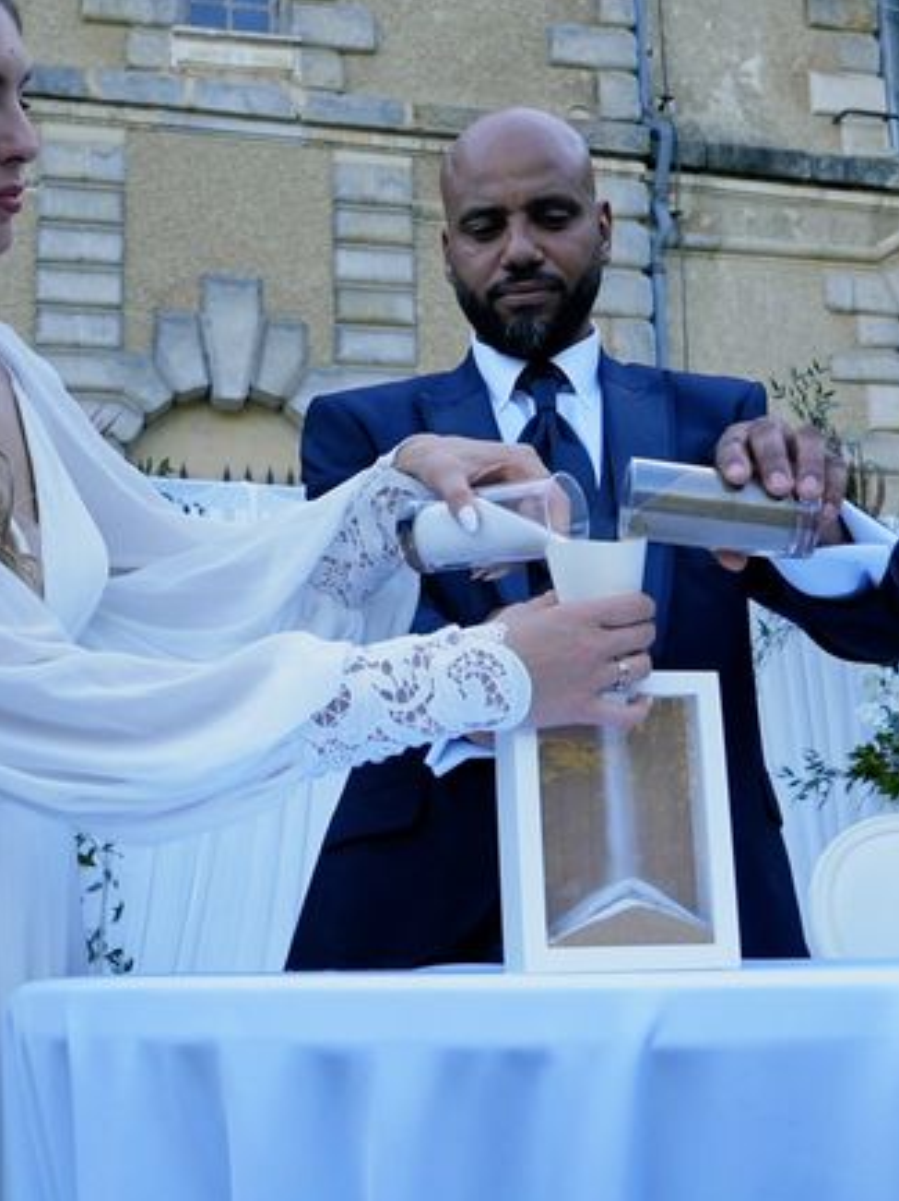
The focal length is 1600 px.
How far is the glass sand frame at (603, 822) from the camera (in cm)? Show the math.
Opposite edges: (657, 672), (657, 971)
Real span ≈ 24.5 cm
Span in pixels = 971 - 672 = 299 px
Distance from the camera = focal length * real span / span in pixels = 1600 * 24.5 / 299 = 131.1 cm
